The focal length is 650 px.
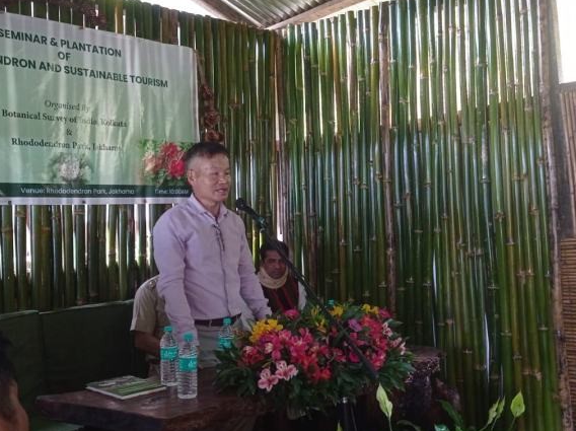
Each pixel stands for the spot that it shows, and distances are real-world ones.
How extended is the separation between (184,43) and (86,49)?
31.2 inches

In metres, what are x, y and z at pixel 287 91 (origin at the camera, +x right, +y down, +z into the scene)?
(0.00, -1.03, 5.42)

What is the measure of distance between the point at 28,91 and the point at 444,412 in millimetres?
3242

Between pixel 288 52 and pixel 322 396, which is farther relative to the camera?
pixel 288 52

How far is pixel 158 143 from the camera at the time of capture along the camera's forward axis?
469 centimetres

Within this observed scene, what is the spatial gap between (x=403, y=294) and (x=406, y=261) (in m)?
0.24

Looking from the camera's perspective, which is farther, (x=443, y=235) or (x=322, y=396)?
(x=443, y=235)

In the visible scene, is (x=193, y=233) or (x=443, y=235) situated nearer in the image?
(x=193, y=233)

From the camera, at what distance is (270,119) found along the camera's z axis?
5.34m

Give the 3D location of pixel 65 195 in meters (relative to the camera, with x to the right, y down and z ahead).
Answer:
(-1.45, -0.13, 4.22)

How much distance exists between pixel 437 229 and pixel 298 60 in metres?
1.90

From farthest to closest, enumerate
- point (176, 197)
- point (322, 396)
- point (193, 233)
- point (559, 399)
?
point (176, 197) > point (559, 399) > point (193, 233) > point (322, 396)

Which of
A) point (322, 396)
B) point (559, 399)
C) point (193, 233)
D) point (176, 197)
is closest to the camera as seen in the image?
point (322, 396)

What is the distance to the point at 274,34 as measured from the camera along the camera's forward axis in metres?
5.43

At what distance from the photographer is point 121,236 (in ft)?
14.8

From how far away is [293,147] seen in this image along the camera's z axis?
17.6 ft

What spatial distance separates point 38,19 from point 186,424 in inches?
121

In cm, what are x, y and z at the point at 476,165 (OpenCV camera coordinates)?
(125, -33, 434)

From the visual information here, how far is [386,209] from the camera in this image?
4.75 metres

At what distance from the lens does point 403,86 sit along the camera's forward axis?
4.71 m

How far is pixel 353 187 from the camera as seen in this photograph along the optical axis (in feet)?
16.3

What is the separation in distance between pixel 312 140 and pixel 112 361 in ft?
7.59

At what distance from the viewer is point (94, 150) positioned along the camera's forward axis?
4.37 m
